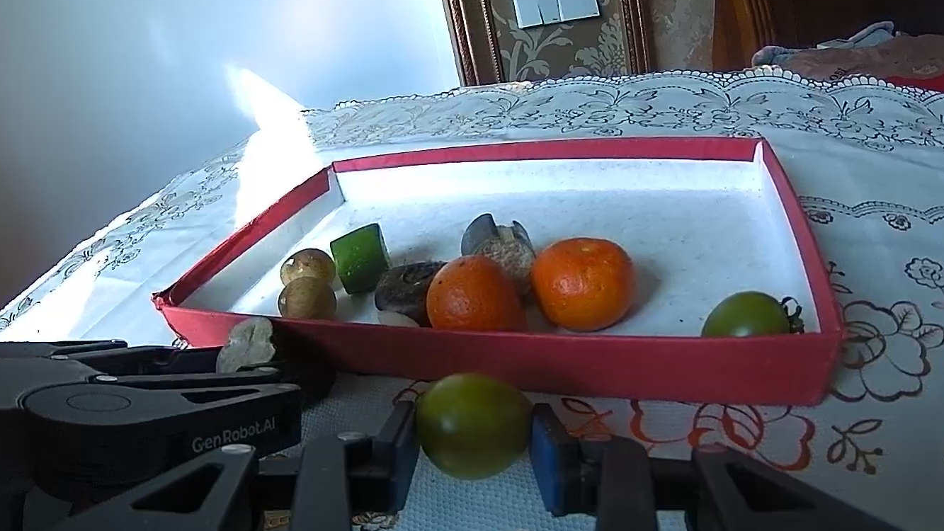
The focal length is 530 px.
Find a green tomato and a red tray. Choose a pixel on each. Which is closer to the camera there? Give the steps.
Green tomato: at (474, 423), depth ≈ 12.8 cm
Red tray: at (707, 214), depth ≈ 27.9 cm
Depths: 12.8 < 27.9
Closer to the camera: green tomato
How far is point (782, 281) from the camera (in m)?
0.215
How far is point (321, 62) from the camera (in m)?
0.872
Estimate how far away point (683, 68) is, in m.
1.078
